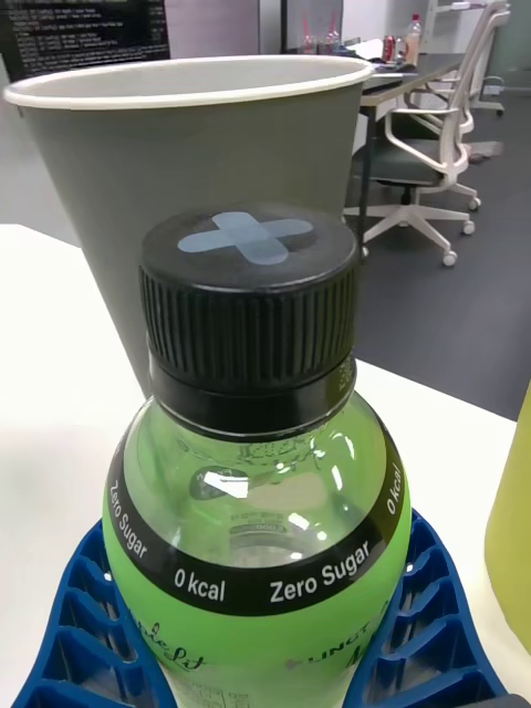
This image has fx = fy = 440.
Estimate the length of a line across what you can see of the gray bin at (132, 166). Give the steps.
True span ≈ 17.1 cm
Opposite edges: (79, 238), (358, 105)
Apparent span = √((358 - 79)² + (238 - 105)²) = 309 px
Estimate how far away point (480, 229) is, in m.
2.348
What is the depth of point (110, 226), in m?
0.231
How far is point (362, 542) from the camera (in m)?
0.081
